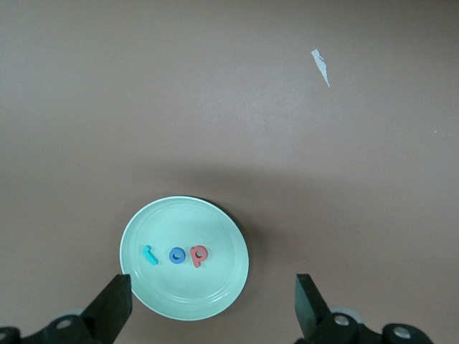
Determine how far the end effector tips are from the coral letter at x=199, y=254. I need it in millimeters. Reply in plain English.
The straight-line distance between the gripper tips and the coral letter at x=199, y=254 is 281 mm.
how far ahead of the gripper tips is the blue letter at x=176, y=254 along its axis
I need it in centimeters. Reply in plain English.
The remaining forward travel before the fingers are even with the blue letter at x=176, y=254 is 26.8 cm.
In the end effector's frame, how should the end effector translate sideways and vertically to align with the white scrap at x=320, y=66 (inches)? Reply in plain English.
The alignment correction needed for the white scrap at x=320, y=66 in the gripper frame is 5.3 in to the right and 7.6 in up.
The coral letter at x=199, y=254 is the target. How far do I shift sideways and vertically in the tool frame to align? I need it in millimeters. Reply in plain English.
To line the gripper up with the coral letter at x=199, y=254 in its own frame, it should move 41 mm to the left and 86 mm down.
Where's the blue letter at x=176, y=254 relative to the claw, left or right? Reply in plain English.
The blue letter at x=176, y=254 is positioned to the gripper's left.
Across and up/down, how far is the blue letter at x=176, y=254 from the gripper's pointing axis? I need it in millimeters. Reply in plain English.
To line the gripper up with the blue letter at x=176, y=254 in its own frame, it should move 77 mm to the left and 88 mm down.
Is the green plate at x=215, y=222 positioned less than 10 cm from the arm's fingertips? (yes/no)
No.
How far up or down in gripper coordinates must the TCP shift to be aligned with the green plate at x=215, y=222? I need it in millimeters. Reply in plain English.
The TCP, moving up or down in gripper coordinates to center on the green plate at x=215, y=222, needs to go 33 mm down.
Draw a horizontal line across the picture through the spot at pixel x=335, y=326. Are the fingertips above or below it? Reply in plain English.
In the picture, the fingertips are above the spot at pixel x=335, y=326.
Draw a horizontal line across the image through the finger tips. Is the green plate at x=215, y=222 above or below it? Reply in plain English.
In the image, the green plate at x=215, y=222 is above the finger tips.
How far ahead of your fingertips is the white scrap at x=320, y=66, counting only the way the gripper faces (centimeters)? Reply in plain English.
Measured along the approach axis, the fingertips are short of the white scrap at x=320, y=66 by 23.8 cm.
